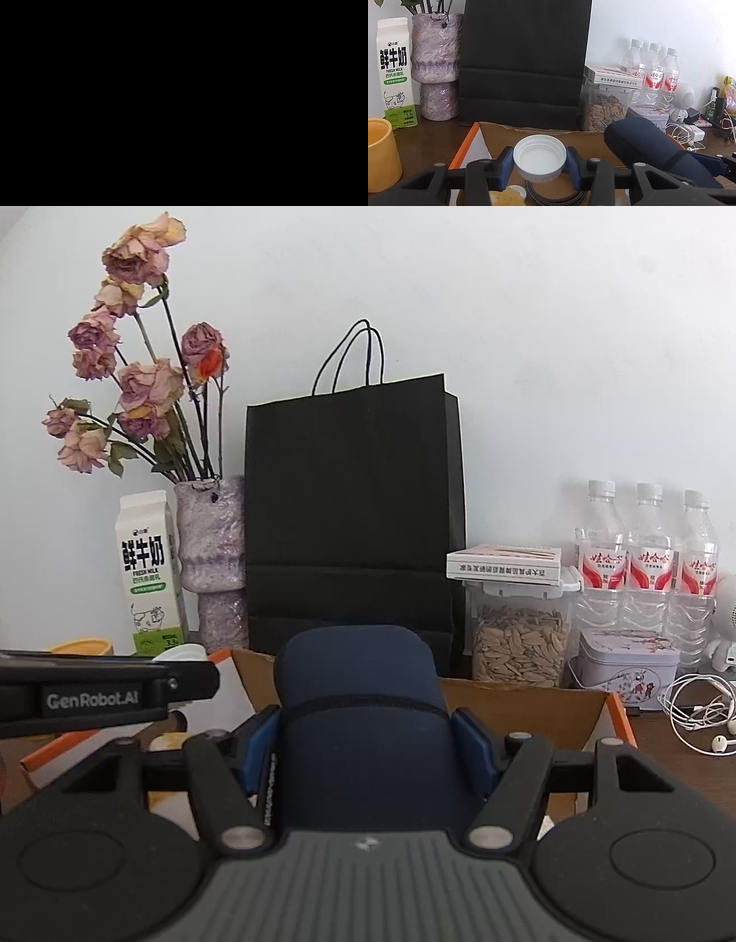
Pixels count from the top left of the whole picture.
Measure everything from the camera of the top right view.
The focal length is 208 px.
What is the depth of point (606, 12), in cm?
47.9
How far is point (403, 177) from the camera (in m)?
0.246
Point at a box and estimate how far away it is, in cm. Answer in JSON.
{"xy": [498, 135], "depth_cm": 30.5}
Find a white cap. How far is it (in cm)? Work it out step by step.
Pixel: (539, 156)
Endpoints: (539, 134), (539, 183)
Span in pixels = 183 - 134 = 49 px
Actual span ~ 3.4 cm
Depth = focal length * actual span / span in pixels = 208 * 3.4 / 49 = 14.4 cm
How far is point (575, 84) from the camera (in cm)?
41.6
